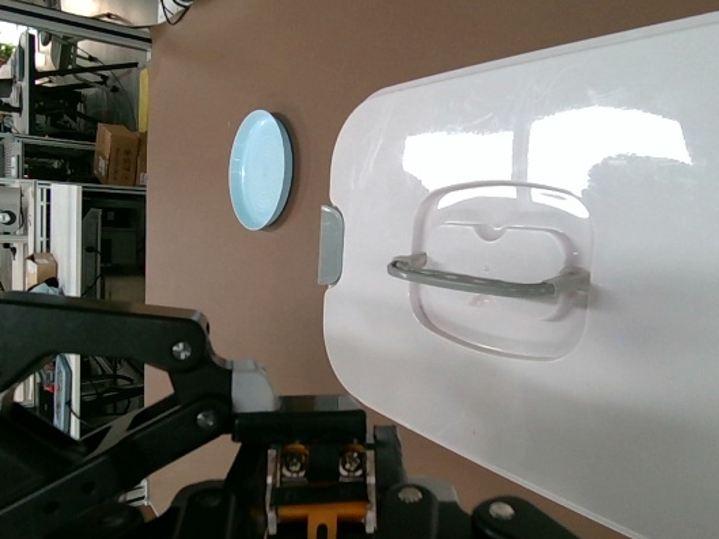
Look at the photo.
Query: How far into the scene is the spot at (446, 378), counting from the camera? I need it in centimetres.
Result: approximately 33.4 cm
Query: How far away does the spot at (617, 240) sit from the point where this was shot? I need it in centimetres.
Result: approximately 24.5 cm
Query: Please determine how far apart the spot at (6, 484) and the spot at (655, 498) are. I need it in centimetres.
Result: approximately 25.1 cm
Query: Which one is closer to the lens, the spot at (655, 498) or the spot at (56, 18), in this image?
Result: the spot at (655, 498)
Query: Need the closer of the spot at (55, 445) and the spot at (635, 439) to the camera.
Result: the spot at (55, 445)
Query: Could you estimate how far the spot at (6, 484) is from the camera? I need it in centimetres.
Result: approximately 12.5 cm
